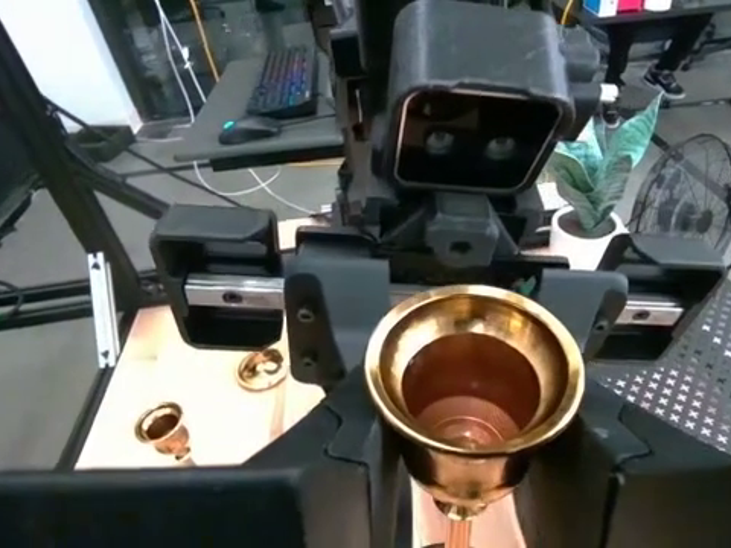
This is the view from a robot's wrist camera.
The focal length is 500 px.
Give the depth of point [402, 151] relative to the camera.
Somewhere near 0.147m.
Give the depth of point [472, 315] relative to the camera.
Somewhere near 0.084m.
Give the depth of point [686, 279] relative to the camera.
Somewhere near 0.163m.
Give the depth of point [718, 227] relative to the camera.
Somewhere near 1.642m.
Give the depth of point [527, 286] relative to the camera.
Somewhere near 0.159m.
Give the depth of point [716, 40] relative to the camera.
Somewhere near 3.347m.
